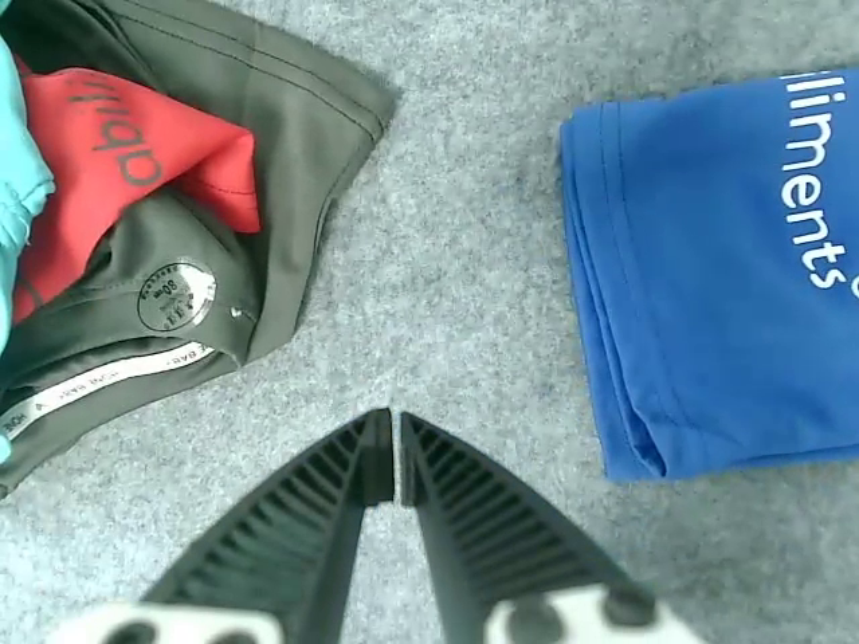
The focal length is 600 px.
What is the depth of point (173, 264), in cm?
21.7
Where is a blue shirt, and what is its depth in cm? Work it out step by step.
Position in the image: (726, 269)
Endpoints: (705, 88), (747, 466)
Size in pixels = √((747 − 705)² + (466 − 88)²) = 380 px
Actual size ≈ 13.8 cm
Distance from the camera = focal length × actual size ÷ size in pixels = 600 × 13.8 ÷ 380 = 21.8 cm
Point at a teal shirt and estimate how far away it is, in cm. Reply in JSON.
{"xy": [20, 175], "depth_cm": 17.9}
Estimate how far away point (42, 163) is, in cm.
18.3
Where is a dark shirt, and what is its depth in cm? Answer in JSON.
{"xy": [269, 149], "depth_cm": 24.4}
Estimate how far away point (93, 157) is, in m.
0.194
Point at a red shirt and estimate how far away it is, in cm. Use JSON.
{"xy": [146, 161], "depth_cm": 19.8}
